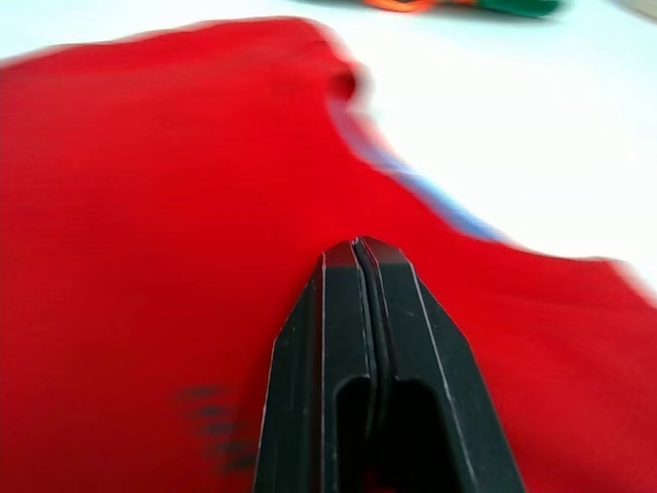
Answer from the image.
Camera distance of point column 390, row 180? About 12.5 centimetres.
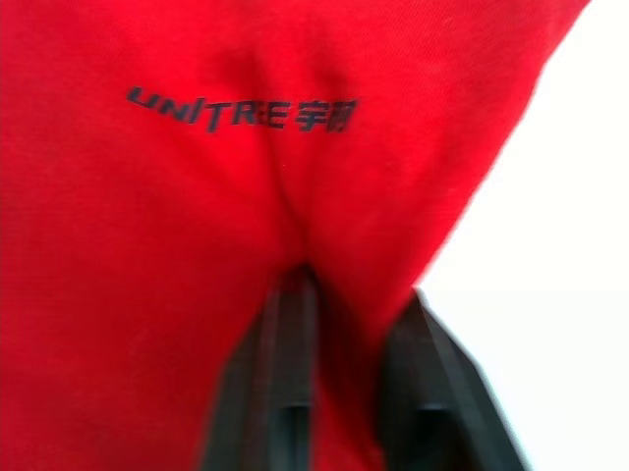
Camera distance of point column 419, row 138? About 7.3 centimetres.
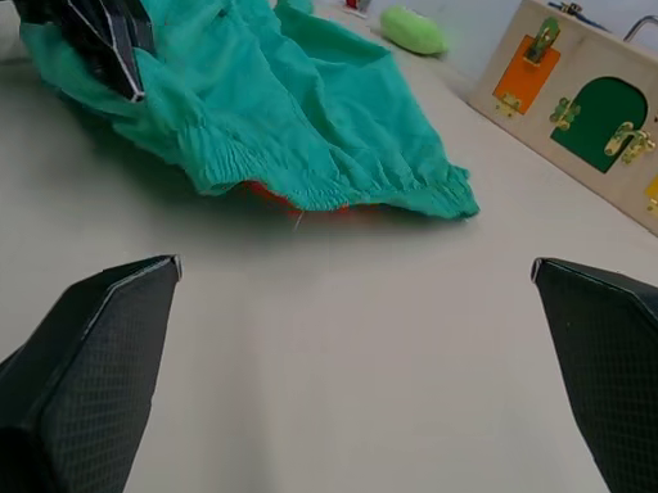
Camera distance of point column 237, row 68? About 30.1 centimetres.
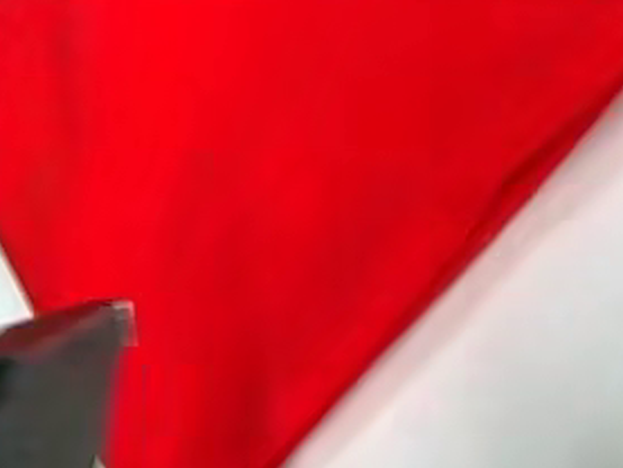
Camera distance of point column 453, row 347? About 14.1 centimetres.
